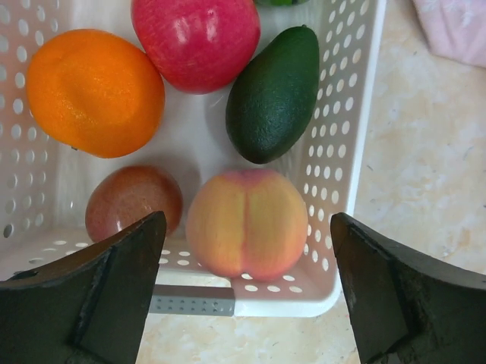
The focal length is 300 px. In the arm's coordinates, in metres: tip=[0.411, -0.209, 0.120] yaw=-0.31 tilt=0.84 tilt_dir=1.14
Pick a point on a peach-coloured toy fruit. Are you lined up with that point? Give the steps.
Peach-coloured toy fruit: pixel (247, 225)
Where the gripper would land if it went straight down: (243, 213)
Error right in the picture ≈ 0.002 m
Error up in the picture ≈ -0.008 m
Picture right, in the arm's axes = (cos(yaw), sin(yaw)) = (cos(-0.31), sin(-0.31)) = (0.952, -0.305)
Picture up, in the arm's axes = (-sin(yaw), cos(yaw)) = (0.305, 0.952)
Move = error right × picture right + error up × picture up = 0.002 × (0.952, -0.305) + (-0.008) × (0.305, 0.952) = (-0.001, -0.008) m
New position = tip + move = (0.411, -0.209) + (-0.001, -0.008) = (0.410, -0.217) m
Distance to move = √((-0.001)² + (-0.008)²) = 0.008 m
Lined up (within 0.02 m)? 0.008 < 0.02, so yes
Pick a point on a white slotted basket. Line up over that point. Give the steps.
White slotted basket: pixel (49, 180)
Where the gripper would land if it went straight down: (243, 213)
Error right in the picture ≈ -0.134 m
Error up in the picture ≈ 0.019 m
Picture right, in the arm's axes = (cos(yaw), sin(yaw)) = (cos(-0.31), sin(-0.31)) = (0.952, -0.305)
Picture up, in the arm's axes = (-sin(yaw), cos(yaw)) = (0.305, 0.952)
Move = error right × picture right + error up × picture up = -0.134 × (0.952, -0.305) + 0.019 × (0.305, 0.952) = (-0.122, 0.059) m
New position = tip + move = (0.411, -0.209) + (-0.122, 0.059) = (0.289, -0.150) m
Distance to move = √((-0.122)² + 0.059²) = 0.136 m
Already lined up (within 0.02 m)? 0.136 ≥ 0.02, so no
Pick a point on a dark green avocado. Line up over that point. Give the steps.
Dark green avocado: pixel (270, 105)
Where the gripper would land if it went straight down: (243, 213)
Error right in the picture ≈ 0.020 m
Error up in the picture ≈ 0.066 m
Picture right, in the arm's axes = (cos(yaw), sin(yaw)) = (cos(-0.31), sin(-0.31)) = (0.952, -0.305)
Picture up, in the arm's axes = (-sin(yaw), cos(yaw)) = (0.305, 0.952)
Move = error right × picture right + error up × picture up = 0.020 × (0.952, -0.305) + 0.066 × (0.305, 0.952) = (0.039, 0.057) m
New position = tip + move = (0.411, -0.209) + (0.039, 0.057) = (0.450, -0.152) m
Distance to move = √(0.039² + 0.057²) = 0.069 m
Already lined up (within 0.02 m)? 0.069 ≥ 0.02, so no
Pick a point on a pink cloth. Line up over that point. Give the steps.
Pink cloth: pixel (452, 23)
Where the gripper would land if it went straight down: (243, 213)
Error right in the picture ≈ 0.180 m
Error up in the picture ≈ 0.146 m
Picture right, in the arm's axes = (cos(yaw), sin(yaw)) = (cos(-0.31), sin(-0.31)) = (0.952, -0.305)
Picture up, in the arm's axes = (-sin(yaw), cos(yaw)) = (0.305, 0.952)
Move = error right × picture right + error up × picture up = 0.180 × (0.952, -0.305) + 0.146 × (0.305, 0.952) = (0.216, 0.084) m
New position = tip + move = (0.411, -0.209) + (0.216, 0.084) = (0.627, -0.125) m
Distance to move = √(0.216² + 0.084²) = 0.232 m
Already lined up (within 0.02 m)? 0.232 ≥ 0.02, so no
